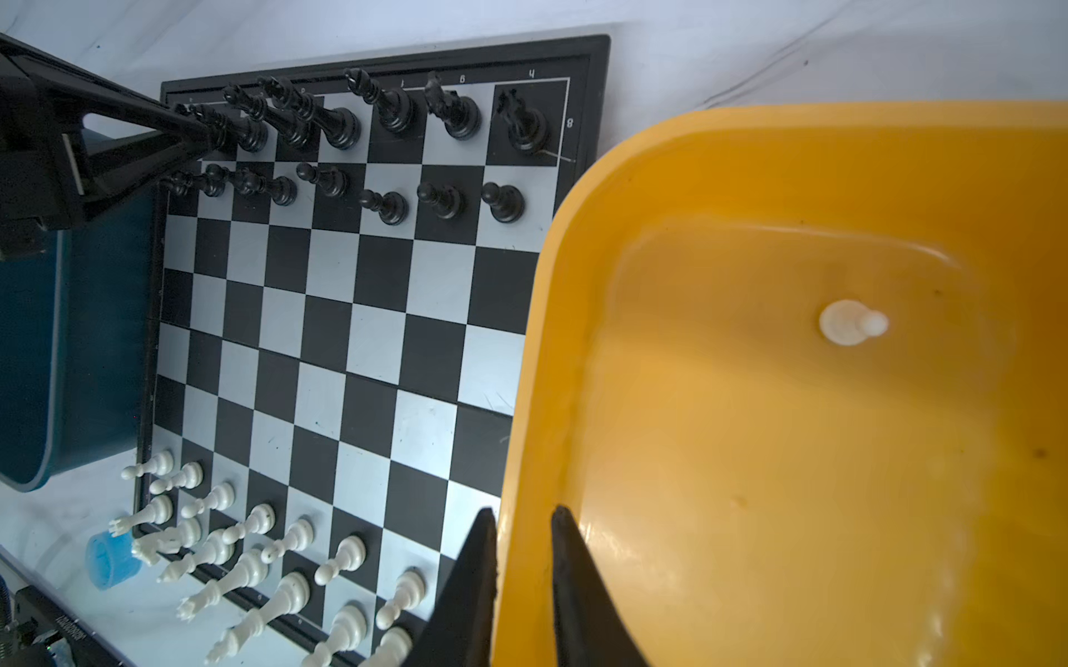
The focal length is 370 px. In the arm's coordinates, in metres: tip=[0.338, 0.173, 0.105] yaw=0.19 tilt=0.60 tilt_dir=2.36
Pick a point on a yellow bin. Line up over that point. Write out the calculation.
Yellow bin: at (817, 496)
Going straight down, the gripper lands at: (580, 436)
Offset right in the image ≈ 0.091 m
Offset up in the image ≈ -0.014 m
Image right, in the arm's axes = (cos(yaw), sin(yaw)) = (cos(0.19), sin(0.19)) = (0.982, 0.189)
Image up, in the arm's axes = (-sin(yaw), cos(yaw)) = (-0.189, 0.982)
Move = offset right × image right + offset up × image up = 0.091 × (0.982, 0.189) + (-0.014) × (-0.189, 0.982) = (0.092, 0.003) m
New position = tip + move = (0.338, 0.173) + (0.092, 0.003) = (0.430, 0.176) m
Distance to move = √(0.092² + 0.003²) = 0.092 m
Lined up before the move (within 0.02 m)? 0.092 ≥ 0.02, so no
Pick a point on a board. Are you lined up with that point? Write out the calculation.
Board: at (331, 367)
Going straight down, the gripper lands at: (580, 436)
Offset right in the image ≈ -0.138 m
Offset up in the image ≈ 0.027 m
Image right, in the arm's axes = (cos(yaw), sin(yaw)) = (cos(0.19), sin(0.19)) = (0.982, 0.189)
Image up, in the arm's axes = (-sin(yaw), cos(yaw)) = (-0.189, 0.982)
Move = offset right × image right + offset up × image up = -0.138 × (0.982, 0.189) + 0.027 × (-0.189, 0.982) = (-0.141, 0.000) m
New position = tip + move = (0.338, 0.173) + (-0.141, 0.000) = (0.197, 0.173) m
Distance to move = √((-0.141)² + 0.000²) = 0.141 m
Lined up (within 0.02 m)? 0.141 ≥ 0.02, so no
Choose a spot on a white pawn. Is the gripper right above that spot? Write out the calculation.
White pawn: at (350, 557)
Going straight down, the gripper lands at: (580, 436)
Offset right in the image ≈ -0.120 m
Offset up in the image ≈ -0.067 m
Image right, in the arm's axes = (cos(yaw), sin(yaw)) = (cos(0.19), sin(0.19)) = (0.982, 0.189)
Image up, in the arm's axes = (-sin(yaw), cos(yaw)) = (-0.189, 0.982)
Move = offset right × image right + offset up × image up = -0.120 × (0.982, 0.189) + (-0.067) × (-0.189, 0.982) = (-0.105, -0.088) m
New position = tip + move = (0.338, 0.173) + (-0.105, -0.088) = (0.233, 0.085) m
Distance to move = √((-0.105)² + (-0.088)²) = 0.137 m
Lined up (within 0.02 m)? 0.137 ≥ 0.02, so no
